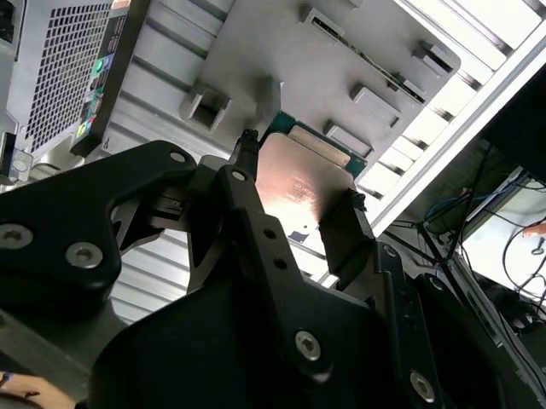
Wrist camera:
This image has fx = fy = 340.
Locate the cpu with one point.
(299,192)

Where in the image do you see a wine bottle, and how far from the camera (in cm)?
The camera can't see the wine bottle from here.

Compared with the point at (375,126), is the point at (492,146) farther from the camera?
yep

